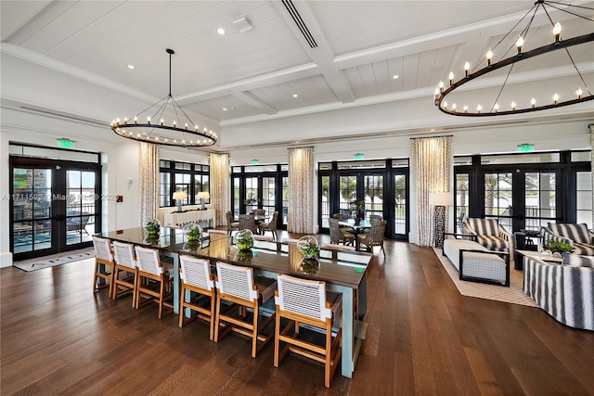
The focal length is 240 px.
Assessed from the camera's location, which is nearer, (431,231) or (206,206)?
(431,231)

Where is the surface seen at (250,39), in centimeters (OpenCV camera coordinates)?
(-74, -249, 374)

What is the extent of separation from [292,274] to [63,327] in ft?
9.46

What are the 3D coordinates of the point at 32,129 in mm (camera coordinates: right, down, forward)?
(-5661, -1467, 5086)

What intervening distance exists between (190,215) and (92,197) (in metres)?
2.95

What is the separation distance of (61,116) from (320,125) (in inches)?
250

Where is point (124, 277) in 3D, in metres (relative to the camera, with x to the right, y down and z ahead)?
(-3.08, 1.43, 4.25)

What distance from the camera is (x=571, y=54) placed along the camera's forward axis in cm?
428

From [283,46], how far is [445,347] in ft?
15.4

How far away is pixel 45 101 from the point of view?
4727mm

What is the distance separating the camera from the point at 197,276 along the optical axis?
2680mm

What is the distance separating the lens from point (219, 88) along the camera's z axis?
551 centimetres

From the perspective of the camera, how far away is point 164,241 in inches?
139

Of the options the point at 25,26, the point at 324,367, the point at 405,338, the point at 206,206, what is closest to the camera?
the point at 324,367

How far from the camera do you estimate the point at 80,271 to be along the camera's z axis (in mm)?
4625

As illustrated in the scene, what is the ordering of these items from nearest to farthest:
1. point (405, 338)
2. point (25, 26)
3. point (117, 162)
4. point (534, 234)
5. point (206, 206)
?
point (405, 338)
point (25, 26)
point (534, 234)
point (117, 162)
point (206, 206)

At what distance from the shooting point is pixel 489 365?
2262 mm

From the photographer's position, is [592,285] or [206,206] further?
[206,206]

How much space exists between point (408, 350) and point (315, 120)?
647 centimetres

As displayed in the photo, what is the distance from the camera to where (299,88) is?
5.79 metres

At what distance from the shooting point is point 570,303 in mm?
2881

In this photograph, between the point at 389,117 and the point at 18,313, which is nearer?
the point at 18,313

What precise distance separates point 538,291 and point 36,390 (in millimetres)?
5709
